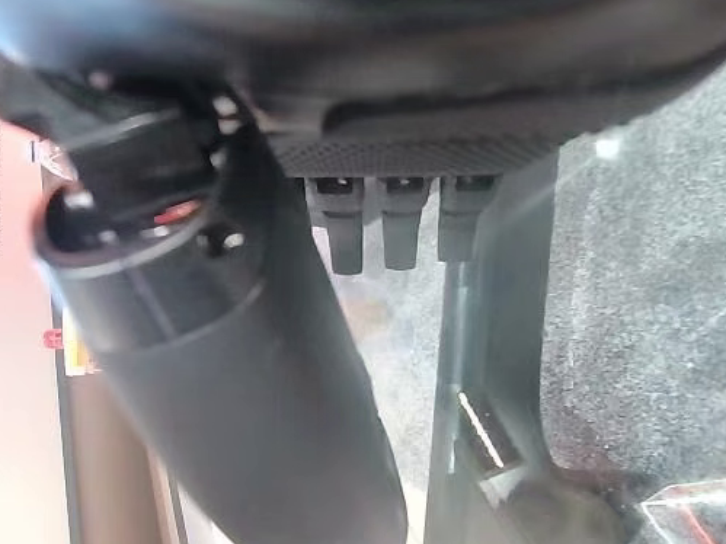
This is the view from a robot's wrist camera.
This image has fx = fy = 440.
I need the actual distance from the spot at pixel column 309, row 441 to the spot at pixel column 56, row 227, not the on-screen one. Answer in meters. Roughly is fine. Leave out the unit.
0.05

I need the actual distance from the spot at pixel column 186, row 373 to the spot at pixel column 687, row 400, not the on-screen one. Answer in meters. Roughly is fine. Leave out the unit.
0.58

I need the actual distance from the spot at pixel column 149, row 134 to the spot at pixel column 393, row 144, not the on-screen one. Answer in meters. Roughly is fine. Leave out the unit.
0.03

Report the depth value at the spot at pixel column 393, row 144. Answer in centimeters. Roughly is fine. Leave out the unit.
7

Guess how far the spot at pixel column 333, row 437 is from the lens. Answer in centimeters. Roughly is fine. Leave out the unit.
8

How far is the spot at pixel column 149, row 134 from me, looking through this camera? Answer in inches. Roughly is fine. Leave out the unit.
2

